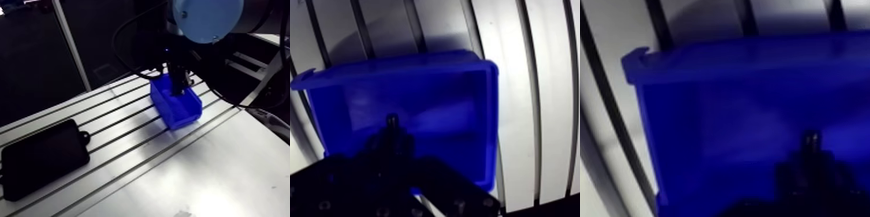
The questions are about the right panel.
Behind the small dark bolt at pixel <812, 142>, at a greater camera distance, sits pixel <848, 128>, by 34 mm.
Taking depth into account, the small dark bolt at pixel <812, 142> and the bin at pixel <714, 119> are 68 mm apart.
Of the bin at pixel <714, 119> and pixel <649, 73>, the shallower in depth is pixel <649, 73>.
Of the two, pixel <693, 174> and pixel <813, 14>, the one nearest the camera is pixel <813, 14>.
The segment joining pixel <649, 73> and pixel <840, 102> has a length of 119 mm.
The picture puts pixel <840, 102> at a depth of 211 mm.
The z-distance from the camera to pixel <723, 141> is 231 mm.
